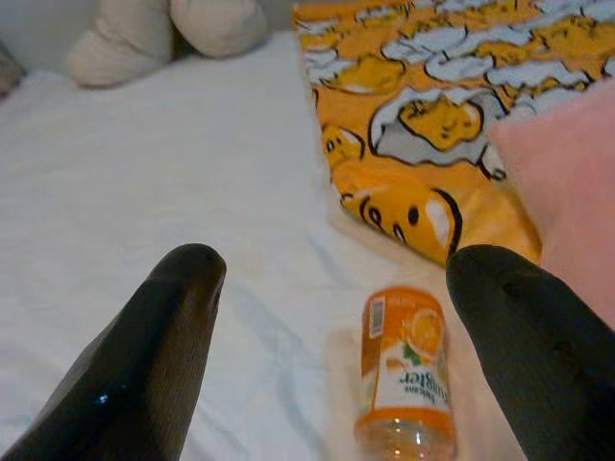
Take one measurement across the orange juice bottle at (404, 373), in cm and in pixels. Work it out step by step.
Physical span ≈ 5.0 cm
Edges: (360, 373), (447, 373)
Span in the image = 447 - 360 = 87 px
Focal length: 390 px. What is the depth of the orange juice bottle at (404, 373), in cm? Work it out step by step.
Depth = focal length × physical span / span in the image = 390 × 5.0 / 87 = 22.4 cm
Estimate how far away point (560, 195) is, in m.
0.22
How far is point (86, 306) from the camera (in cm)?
36.2
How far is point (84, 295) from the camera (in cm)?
37.6
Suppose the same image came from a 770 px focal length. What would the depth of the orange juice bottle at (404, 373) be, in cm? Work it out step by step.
Depth = focal length × physical span / span in the image = 770 × 5.0 / 87 = 44.3 cm
